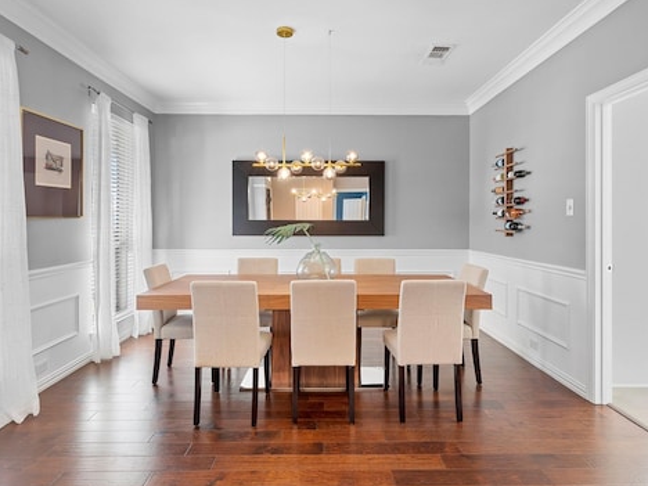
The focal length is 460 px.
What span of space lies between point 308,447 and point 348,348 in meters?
0.59

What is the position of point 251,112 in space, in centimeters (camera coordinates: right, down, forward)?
(-88, -158, 547)

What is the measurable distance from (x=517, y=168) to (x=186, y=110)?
3769 mm

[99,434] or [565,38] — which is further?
[565,38]

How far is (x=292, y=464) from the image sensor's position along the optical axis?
237cm

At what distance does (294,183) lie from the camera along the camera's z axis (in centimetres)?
550

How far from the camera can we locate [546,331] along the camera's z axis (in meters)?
3.75

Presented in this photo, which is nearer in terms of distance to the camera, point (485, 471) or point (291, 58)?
point (485, 471)

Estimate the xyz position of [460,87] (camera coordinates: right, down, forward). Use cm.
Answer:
(146, -167, 487)

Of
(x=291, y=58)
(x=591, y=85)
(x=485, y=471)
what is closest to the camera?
(x=485, y=471)

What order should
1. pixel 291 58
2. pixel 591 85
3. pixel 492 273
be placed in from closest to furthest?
pixel 591 85 < pixel 291 58 < pixel 492 273

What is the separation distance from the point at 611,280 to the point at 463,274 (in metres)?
1.12

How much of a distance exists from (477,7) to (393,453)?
280 cm

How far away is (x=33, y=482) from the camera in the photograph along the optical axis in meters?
2.20

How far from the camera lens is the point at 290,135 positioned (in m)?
5.51

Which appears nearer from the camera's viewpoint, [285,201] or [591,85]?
[591,85]

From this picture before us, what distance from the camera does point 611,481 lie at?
224 centimetres

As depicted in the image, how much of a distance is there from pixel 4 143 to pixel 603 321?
3954mm

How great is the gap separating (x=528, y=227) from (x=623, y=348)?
3.83 ft

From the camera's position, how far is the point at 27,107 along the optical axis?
10.2 feet

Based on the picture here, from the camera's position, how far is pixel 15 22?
2.97 metres

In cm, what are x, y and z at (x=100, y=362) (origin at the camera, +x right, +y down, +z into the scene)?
(-195, 103, 401)

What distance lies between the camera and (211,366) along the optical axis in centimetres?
274
